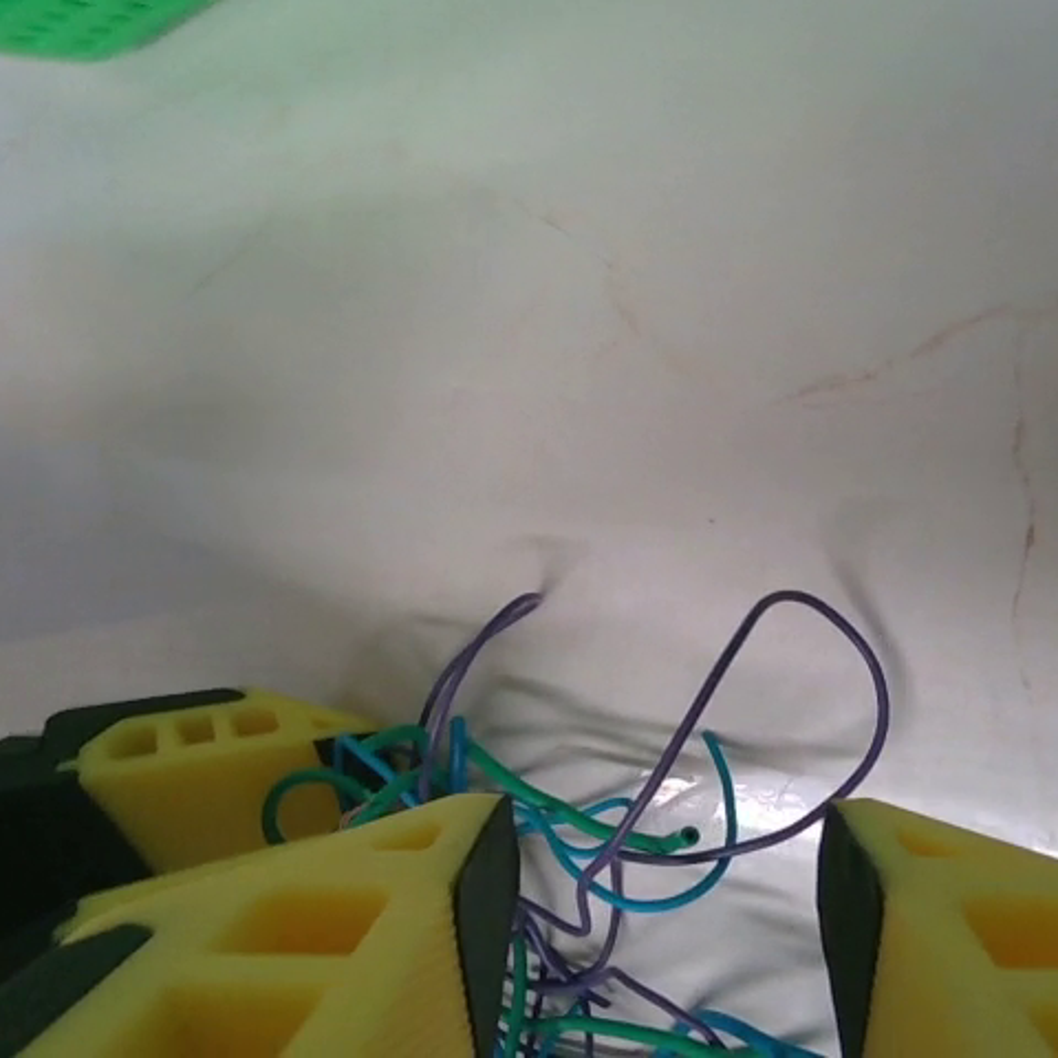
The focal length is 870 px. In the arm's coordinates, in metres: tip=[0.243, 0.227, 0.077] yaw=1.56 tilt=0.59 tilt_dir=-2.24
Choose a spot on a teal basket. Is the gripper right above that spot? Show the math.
Teal basket: pixel (36, 42)
Going straight down, the gripper lands at: (844, 683)
Gap right in the image ≈ -0.185 m
Gap up in the image ≈ 0.132 m
Image right, in the arm's axes = (cos(yaw), sin(yaw)) = (cos(1.56), sin(1.56)) = (0.011, 1.000)
Image up, in the arm's axes = (-sin(yaw), cos(yaw)) = (-1.000, 0.011)
Move = gap right · image right + gap up · image up = -0.185 · (0.011, 1.000) + 0.132 · (-1.000, 0.011) = (-0.134, -0.184) m
Target = tip + move = (0.243, 0.227) + (-0.134, -0.184) = (0.109, 0.043) m
Distance to move = √((-0.134)² + (-0.184)²) = 0.228 m
Lined up (within 0.02 m)? 0.228 ≥ 0.02, so no
